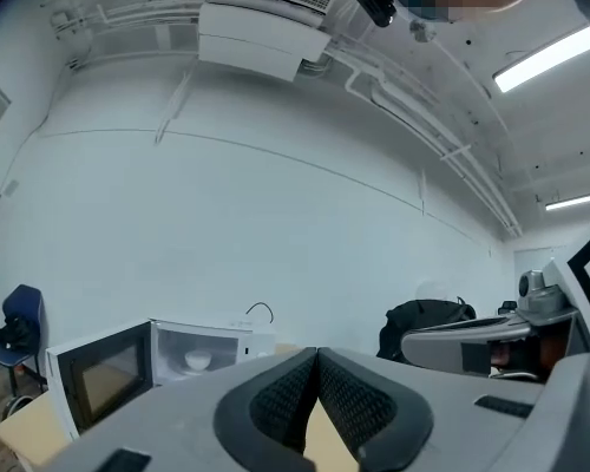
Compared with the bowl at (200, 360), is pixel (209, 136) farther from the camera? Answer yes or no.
yes
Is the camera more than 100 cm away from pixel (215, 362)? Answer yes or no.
no
